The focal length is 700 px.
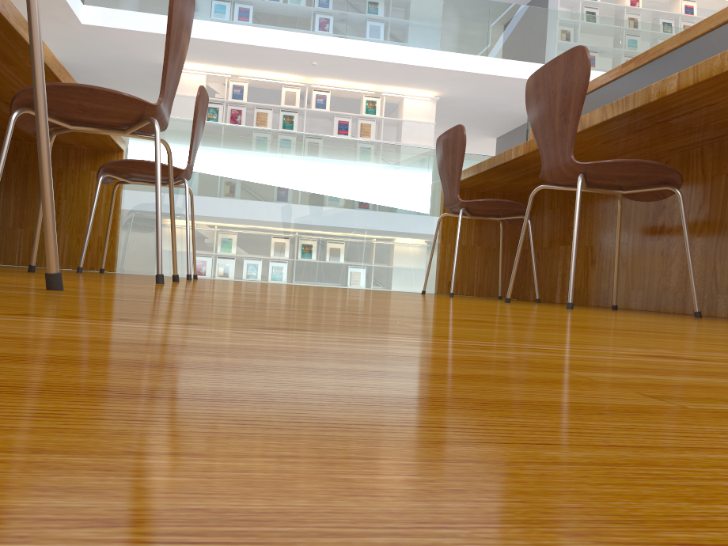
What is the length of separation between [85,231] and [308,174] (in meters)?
1.10

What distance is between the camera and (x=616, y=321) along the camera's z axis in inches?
39.5

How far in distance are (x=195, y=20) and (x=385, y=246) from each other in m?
5.69

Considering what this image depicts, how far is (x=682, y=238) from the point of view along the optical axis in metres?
2.41

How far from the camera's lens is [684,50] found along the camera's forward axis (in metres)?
2.55

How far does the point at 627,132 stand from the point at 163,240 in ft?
7.05

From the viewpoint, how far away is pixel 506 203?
2.78m

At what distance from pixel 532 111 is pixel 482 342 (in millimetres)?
1817

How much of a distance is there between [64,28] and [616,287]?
309 inches

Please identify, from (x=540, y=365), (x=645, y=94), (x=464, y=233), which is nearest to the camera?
(x=540, y=365)

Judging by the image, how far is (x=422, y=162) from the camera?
3700mm

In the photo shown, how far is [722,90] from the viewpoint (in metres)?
1.71

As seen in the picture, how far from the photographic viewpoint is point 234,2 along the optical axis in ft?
27.3

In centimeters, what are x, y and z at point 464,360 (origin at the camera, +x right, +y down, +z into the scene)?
(4, 4, 30)

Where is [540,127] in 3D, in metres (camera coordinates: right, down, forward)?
(0.51, -0.43, 2.05)

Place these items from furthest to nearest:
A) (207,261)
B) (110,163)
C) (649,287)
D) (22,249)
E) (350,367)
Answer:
1. (207,261)
2. (22,249)
3. (649,287)
4. (110,163)
5. (350,367)

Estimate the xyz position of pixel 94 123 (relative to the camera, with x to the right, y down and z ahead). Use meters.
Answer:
(-0.62, -0.34, 1.61)

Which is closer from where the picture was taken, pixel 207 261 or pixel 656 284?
pixel 656 284

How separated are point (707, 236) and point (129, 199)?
246 centimetres

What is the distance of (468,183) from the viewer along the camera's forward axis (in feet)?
11.4

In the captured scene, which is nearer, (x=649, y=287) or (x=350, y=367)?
(x=350, y=367)

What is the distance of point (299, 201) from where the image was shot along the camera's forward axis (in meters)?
3.53

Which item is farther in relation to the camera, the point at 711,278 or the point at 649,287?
the point at 649,287
